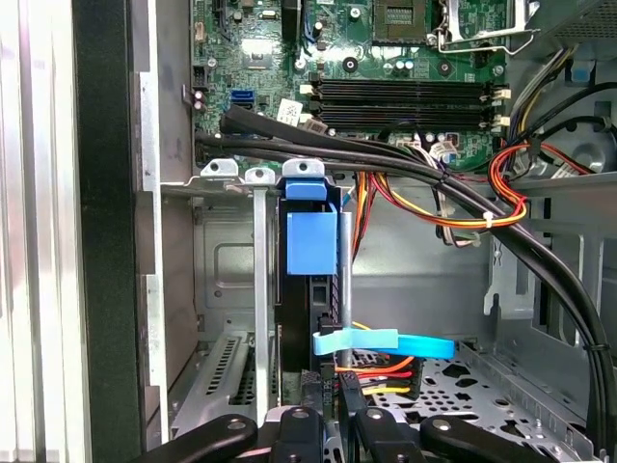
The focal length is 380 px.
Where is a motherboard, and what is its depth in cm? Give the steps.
Position in the image: (339, 67)
Edge pixels: (194, 48), (491, 90)
Size in the image = √((491 - 194)² + (90 - 48)²) = 300 px
True size ≈ 23.0 cm
Depth = focal length · true size / size in the image = 380 · 23.0 / 300 = 29.1 cm
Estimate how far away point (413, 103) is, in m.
0.294
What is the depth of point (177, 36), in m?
0.258
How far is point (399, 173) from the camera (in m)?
0.241
